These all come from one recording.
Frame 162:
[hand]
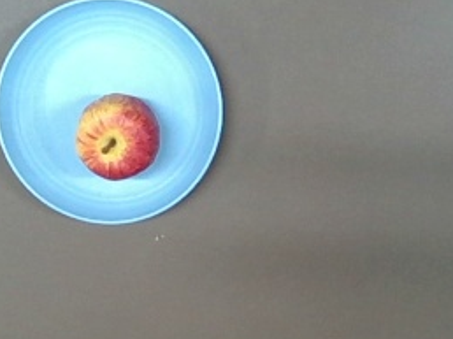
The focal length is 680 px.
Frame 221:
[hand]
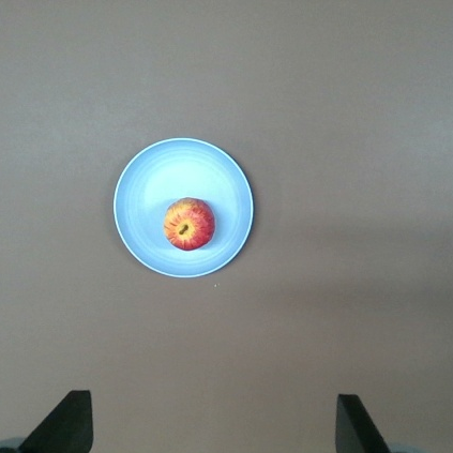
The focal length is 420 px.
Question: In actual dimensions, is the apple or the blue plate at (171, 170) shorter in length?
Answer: apple

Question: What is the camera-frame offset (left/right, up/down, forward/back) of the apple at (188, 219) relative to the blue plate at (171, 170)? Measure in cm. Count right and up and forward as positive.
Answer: +3.0, -7.6, -4.3

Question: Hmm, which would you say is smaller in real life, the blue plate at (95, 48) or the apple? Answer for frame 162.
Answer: apple

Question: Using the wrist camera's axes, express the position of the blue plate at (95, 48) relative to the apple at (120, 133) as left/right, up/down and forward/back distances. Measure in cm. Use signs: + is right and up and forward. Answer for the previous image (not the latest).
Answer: -2.6, +7.9, +4.2

